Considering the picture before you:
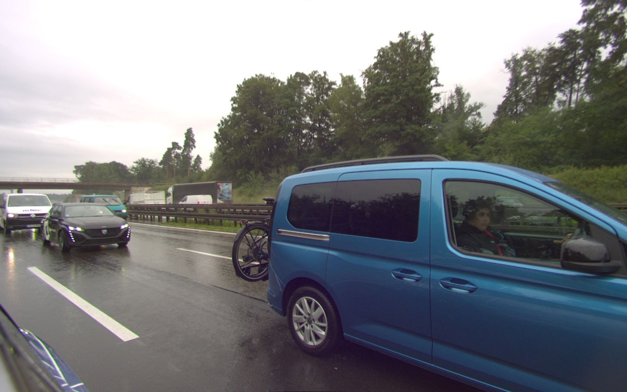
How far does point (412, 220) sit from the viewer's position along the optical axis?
8.01 feet

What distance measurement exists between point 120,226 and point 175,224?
1022 centimetres

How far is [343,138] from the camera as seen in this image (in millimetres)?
60831

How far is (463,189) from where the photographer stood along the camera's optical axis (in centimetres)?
225

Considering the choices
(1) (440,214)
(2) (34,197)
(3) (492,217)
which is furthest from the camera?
(2) (34,197)

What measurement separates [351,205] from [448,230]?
0.83 meters

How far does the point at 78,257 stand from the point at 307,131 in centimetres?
6090

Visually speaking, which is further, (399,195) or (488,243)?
(488,243)

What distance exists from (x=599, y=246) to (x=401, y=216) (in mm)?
1147

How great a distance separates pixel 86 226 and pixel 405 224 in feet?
33.9

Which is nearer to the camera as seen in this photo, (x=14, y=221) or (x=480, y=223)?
(x=480, y=223)

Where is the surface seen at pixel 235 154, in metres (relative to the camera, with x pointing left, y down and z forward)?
(15.76, -8.57, 70.31)

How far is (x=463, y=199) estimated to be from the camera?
2278mm

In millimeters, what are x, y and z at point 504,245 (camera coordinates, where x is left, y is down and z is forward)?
(-1929, 481, 3216)

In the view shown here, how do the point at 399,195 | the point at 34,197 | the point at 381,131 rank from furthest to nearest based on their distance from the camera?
the point at 381,131, the point at 34,197, the point at 399,195

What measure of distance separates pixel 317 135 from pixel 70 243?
2160 inches

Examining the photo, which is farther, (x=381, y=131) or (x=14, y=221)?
(x=381, y=131)

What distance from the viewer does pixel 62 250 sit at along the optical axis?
9757 millimetres

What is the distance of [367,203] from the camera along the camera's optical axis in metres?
2.69

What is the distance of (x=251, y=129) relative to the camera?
68.5 m

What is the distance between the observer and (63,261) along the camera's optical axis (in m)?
8.19

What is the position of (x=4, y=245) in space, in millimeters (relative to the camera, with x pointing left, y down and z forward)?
(13924, 2245, 14929)

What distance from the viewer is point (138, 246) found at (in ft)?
35.2
